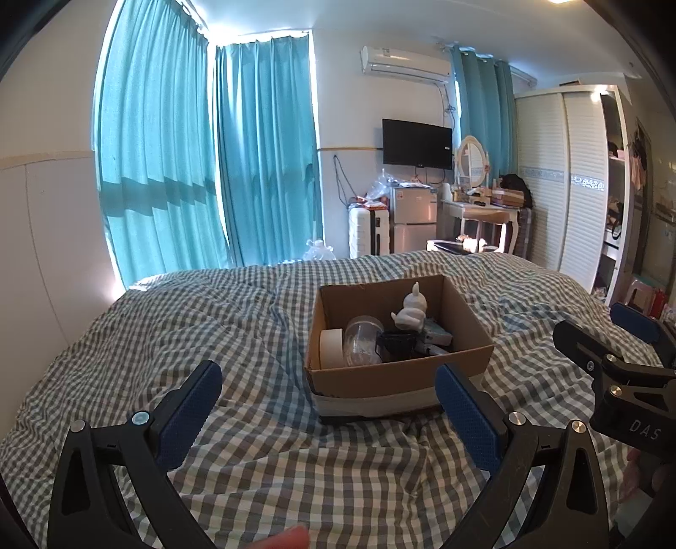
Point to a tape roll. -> (331, 349)
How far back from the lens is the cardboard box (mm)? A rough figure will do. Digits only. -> 256
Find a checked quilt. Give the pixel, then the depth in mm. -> (211, 330), 400 millimetres
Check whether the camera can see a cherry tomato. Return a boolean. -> false
